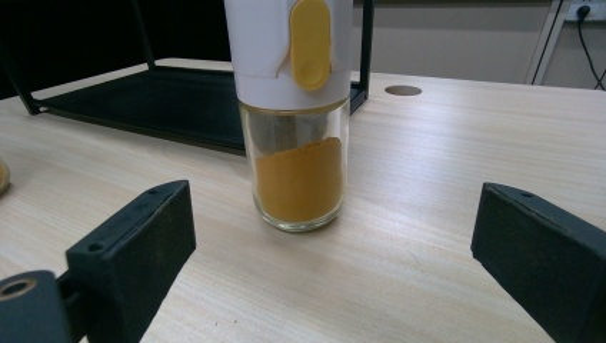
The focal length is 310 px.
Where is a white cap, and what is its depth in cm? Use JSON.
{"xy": [289, 33], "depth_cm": 15.0}
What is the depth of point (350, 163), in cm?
30.2
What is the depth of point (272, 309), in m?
0.168
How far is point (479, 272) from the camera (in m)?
0.185
